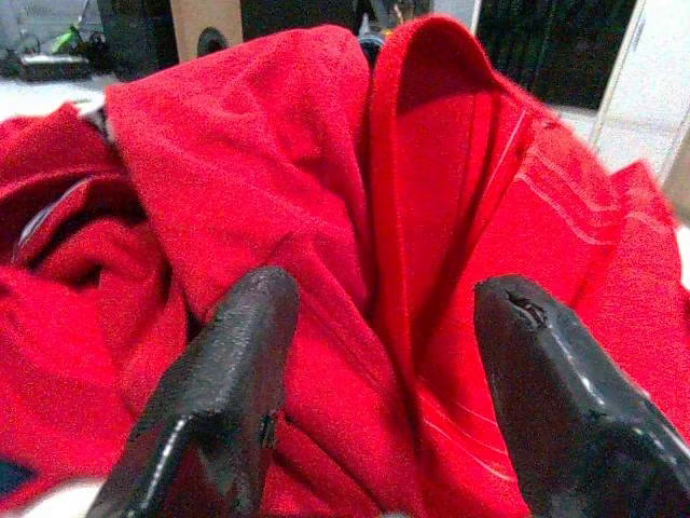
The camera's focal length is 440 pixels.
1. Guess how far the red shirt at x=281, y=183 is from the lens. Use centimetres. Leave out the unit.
11.7
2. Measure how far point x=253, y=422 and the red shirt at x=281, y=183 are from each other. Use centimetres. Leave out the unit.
6.7
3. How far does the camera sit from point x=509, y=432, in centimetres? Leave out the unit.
8.1
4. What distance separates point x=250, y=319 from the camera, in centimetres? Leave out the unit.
7.4
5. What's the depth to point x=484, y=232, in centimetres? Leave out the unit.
13.2
